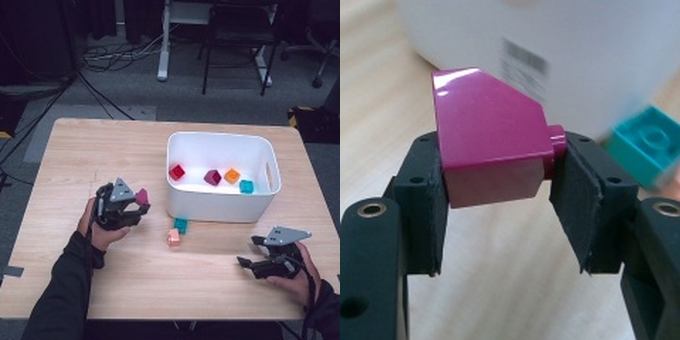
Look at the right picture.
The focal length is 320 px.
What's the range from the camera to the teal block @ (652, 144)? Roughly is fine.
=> About 18cm.
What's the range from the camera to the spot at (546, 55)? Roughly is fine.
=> About 14cm.
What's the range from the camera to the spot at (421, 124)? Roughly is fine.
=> About 20cm.
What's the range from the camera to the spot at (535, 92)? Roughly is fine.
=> About 16cm.
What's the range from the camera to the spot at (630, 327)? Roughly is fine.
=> About 14cm.
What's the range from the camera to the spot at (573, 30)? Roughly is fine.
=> About 12cm.
